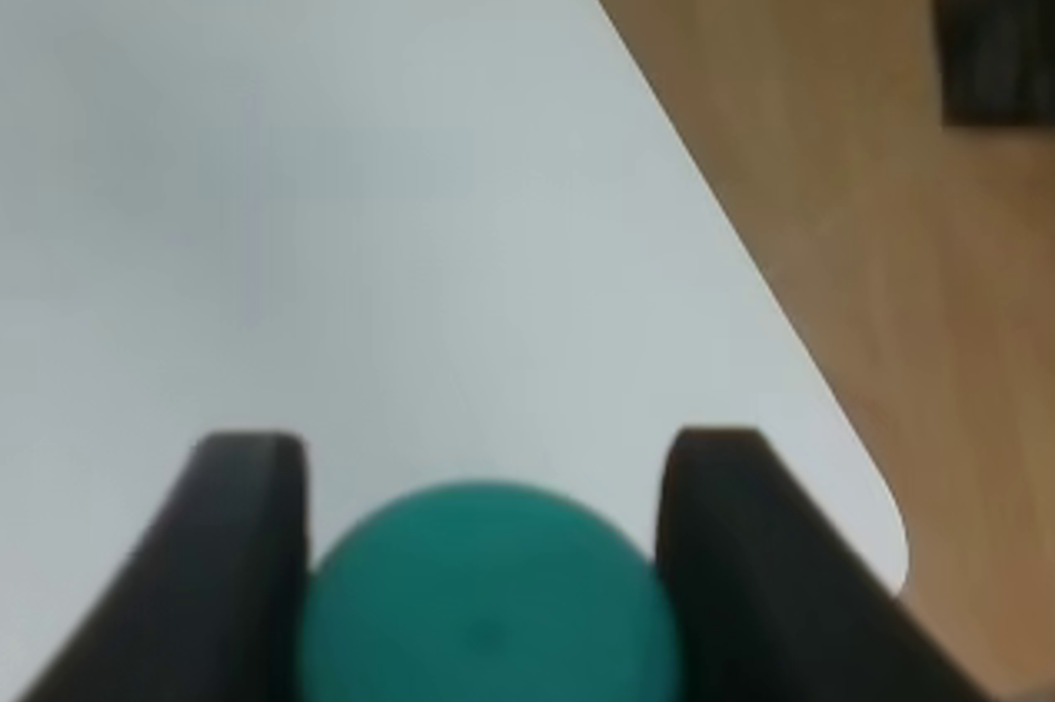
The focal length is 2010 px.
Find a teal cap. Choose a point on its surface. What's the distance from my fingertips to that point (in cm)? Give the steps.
Where the fingertips would meet: at (484, 578), depth ≈ 12.4 cm
Teal cap: at (487, 637), depth ≈ 10.6 cm
Ahead = object depth - fingertip depth = 10.6 - 12.4 = -1.8 cm
Right of the fingertips ≈ 0.0 cm
Down from the fingertips ≈ -0.1 cm
Straight-line distance = √(ahead² + right² + down²) = √((-1.8)² + 0.0² + (-0.1)²) = 1.8 cm
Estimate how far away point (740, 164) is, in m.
2.420
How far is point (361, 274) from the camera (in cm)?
60.1
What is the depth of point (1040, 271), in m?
2.926
